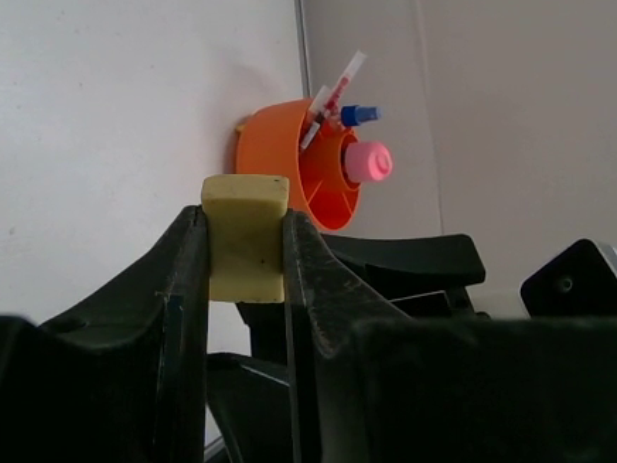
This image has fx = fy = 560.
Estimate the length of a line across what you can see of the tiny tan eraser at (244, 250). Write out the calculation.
Physical span ≈ 3.4 cm
Edges: (244, 174), (244, 300)
Apparent span = 300 - 174 = 126 px
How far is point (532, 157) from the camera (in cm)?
69.7
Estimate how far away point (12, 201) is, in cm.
39.0
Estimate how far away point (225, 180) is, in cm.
14.2
